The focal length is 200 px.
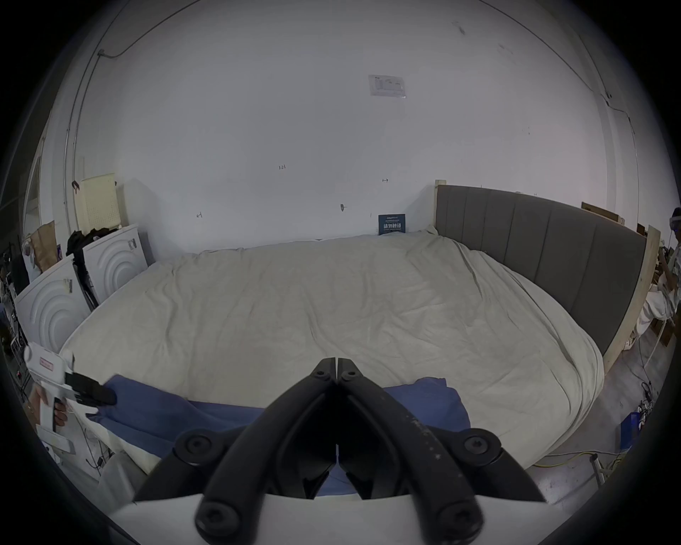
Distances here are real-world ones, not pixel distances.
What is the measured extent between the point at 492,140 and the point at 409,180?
807mm

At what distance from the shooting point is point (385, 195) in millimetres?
1169

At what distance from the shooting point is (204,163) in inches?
39.33

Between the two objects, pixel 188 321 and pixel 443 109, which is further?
pixel 443 109

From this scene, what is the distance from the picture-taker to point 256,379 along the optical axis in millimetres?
329

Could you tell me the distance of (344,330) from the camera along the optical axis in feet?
1.460

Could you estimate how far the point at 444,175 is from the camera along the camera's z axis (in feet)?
3.663

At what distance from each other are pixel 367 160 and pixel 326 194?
0.327 metres

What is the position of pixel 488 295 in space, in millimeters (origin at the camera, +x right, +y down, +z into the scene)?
(429, 65, 481)

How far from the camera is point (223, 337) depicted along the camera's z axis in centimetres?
42.9

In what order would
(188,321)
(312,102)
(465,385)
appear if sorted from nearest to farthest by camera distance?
1. (465,385)
2. (188,321)
3. (312,102)

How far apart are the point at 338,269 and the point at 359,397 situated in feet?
2.215

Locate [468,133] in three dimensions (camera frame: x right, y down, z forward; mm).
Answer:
(884, -962, 987)

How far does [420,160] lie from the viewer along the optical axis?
3.541ft

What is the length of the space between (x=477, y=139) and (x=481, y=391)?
154.5cm

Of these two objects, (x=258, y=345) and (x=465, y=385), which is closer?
(x=465, y=385)

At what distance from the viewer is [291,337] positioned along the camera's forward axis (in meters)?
0.433
